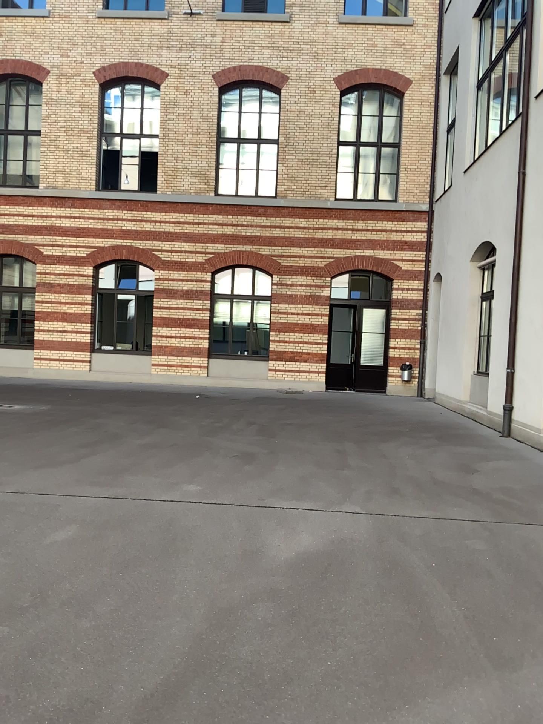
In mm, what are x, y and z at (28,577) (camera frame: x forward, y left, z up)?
(3295, 1335, -1186)

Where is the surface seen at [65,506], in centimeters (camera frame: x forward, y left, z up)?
(447, 154, -108)

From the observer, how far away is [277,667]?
2.55m

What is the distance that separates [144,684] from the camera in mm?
2395

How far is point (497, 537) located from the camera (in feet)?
14.2

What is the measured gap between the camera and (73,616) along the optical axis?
2.89 meters

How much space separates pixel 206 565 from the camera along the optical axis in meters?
3.56

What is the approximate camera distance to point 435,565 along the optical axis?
12.2 feet

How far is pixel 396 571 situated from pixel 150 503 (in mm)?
1984

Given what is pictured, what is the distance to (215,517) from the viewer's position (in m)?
4.43

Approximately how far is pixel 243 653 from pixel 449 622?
1071 millimetres

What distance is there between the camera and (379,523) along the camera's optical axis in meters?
4.50

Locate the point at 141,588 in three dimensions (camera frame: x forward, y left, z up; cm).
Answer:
(322, 70, -122)

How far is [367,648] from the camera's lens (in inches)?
108
